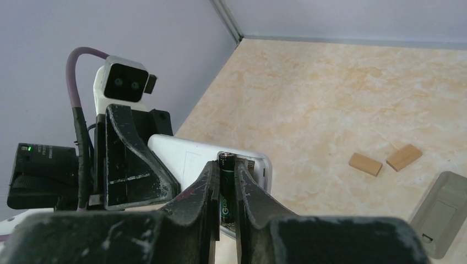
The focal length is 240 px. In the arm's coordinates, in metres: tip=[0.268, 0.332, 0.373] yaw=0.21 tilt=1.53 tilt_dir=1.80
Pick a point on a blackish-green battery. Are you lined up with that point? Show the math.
Blackish-green battery: pixel (226, 190)
Going straight down, the gripper lands at: (325, 259)
Error right in the picture ≈ 0.002 m
Error up in the picture ≈ -0.019 m (measured parallel to the ground, though from here the point appears above the landing spot)
Picture right, in the arm's axes = (cos(yaw), sin(yaw)) = (cos(0.21), sin(0.21)) = (0.978, 0.208)
Picture up, in the arm's axes = (-sin(yaw), cos(yaw)) = (-0.208, 0.978)
Move = error right × picture right + error up × picture up = 0.002 × (0.978, 0.208) + (-0.019) × (-0.208, 0.978) = (0.006, -0.018) m
New position = tip + move = (0.268, 0.332) + (0.006, -0.018) = (0.274, 0.314) m
Distance to move = √(0.006² + (-0.018)²) = 0.019 m
Lined up (within 0.02 m)? 0.019 < 0.02, so yes
